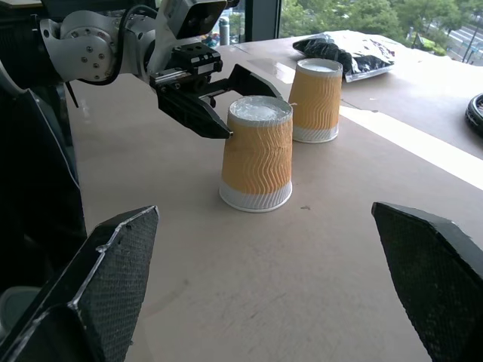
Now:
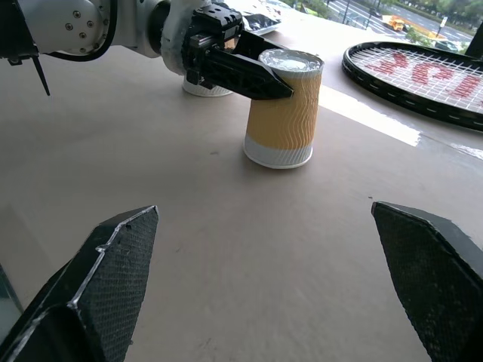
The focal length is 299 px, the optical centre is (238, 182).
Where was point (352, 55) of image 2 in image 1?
[480, 105]
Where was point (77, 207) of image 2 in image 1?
[172, 246]
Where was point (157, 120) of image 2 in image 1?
hidden
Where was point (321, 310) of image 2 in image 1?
out of view
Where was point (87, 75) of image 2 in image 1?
hidden
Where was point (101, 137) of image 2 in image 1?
[201, 176]
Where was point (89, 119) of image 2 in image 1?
[193, 156]
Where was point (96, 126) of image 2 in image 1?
[198, 164]
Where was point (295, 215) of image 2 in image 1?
[392, 302]
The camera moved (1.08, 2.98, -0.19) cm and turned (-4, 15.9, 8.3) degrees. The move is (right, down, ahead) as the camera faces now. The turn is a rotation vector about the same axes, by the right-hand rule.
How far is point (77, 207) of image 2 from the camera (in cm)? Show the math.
Match in image 1: (172, 246)
Lens distortion: small
Without the rotation = (172, 246) rotated by (4, -15.9, -8.3) degrees = (89, 246)
Parallax in y = 246 - 207 = 39 px
Pixels from centre = 246 - 182 = 64 px
Depth = (focal length * move down - pixels from centre * move ahead) / parallax = (299 * 2.98 - 64 * (-0.19)) / 39 = (891.02 - (-12.16)) / 39 = 903.18 / 39 = 23.2 cm
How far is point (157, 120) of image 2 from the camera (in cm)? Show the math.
Match in image 1: hidden, so can't triangulate
Depth by eye ≈ 32.8 cm
